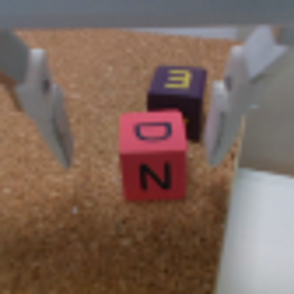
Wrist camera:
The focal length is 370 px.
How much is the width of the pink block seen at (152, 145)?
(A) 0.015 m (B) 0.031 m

(B) 0.031 m

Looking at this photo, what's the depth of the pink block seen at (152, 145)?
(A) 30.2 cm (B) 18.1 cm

(B) 18.1 cm

